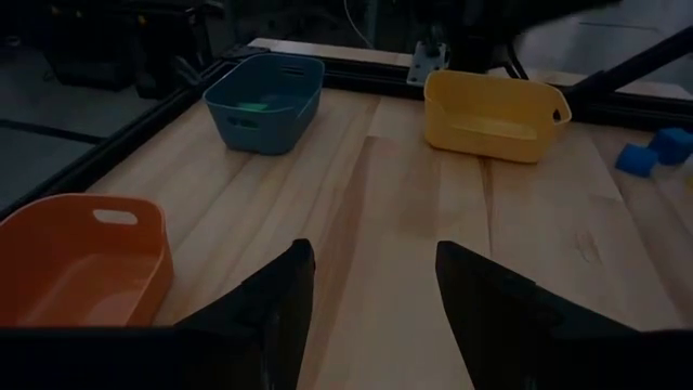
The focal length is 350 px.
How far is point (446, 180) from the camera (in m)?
0.365
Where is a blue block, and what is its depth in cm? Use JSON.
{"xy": [636, 161], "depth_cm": 38.1}
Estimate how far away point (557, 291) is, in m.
0.266
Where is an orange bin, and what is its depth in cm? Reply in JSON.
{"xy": [88, 272], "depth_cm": 26.0}
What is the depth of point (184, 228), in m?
0.305
